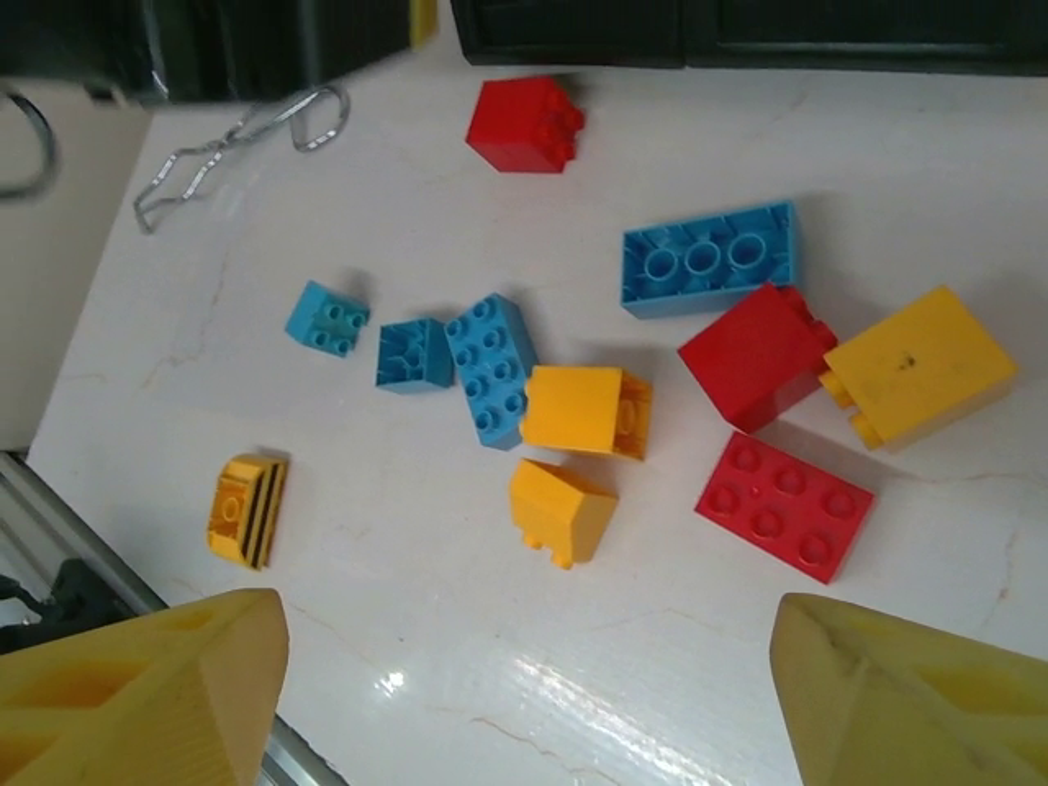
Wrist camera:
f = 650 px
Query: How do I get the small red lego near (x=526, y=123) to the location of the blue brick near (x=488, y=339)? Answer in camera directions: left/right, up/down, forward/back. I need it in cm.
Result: 1.7 left; 9.6 down; 0.0 forward
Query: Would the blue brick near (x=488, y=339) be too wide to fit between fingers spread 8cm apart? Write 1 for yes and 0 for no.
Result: 0
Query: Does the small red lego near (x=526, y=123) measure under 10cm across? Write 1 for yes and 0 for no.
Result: 1
